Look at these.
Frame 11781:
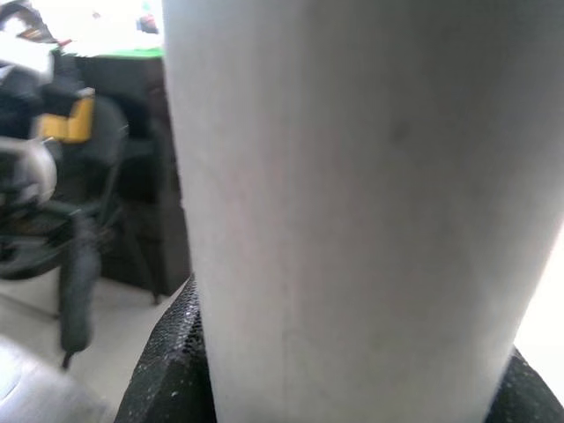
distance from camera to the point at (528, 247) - 2.0 in.
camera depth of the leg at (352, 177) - 1.7 in.
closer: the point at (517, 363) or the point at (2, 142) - The point at (517, 363).
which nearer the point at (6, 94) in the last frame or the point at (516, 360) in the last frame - The point at (516, 360) in the last frame.
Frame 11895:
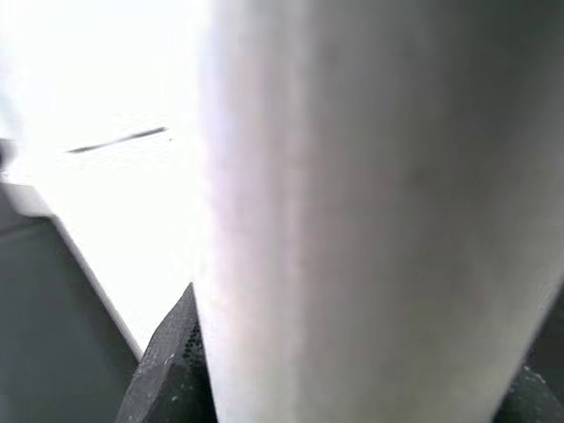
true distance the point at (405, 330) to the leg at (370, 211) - 0.8 in.
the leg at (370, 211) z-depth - 1.7 in.
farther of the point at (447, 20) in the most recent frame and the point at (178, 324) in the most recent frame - The point at (178, 324) in the most recent frame.
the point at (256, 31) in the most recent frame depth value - 1.6 in.
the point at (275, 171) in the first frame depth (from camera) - 1.8 in.
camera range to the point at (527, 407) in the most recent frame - 2.4 in.
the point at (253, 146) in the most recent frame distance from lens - 1.8 in.
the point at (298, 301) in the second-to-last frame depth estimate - 2.1 in.
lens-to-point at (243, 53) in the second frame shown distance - 1.6 in.
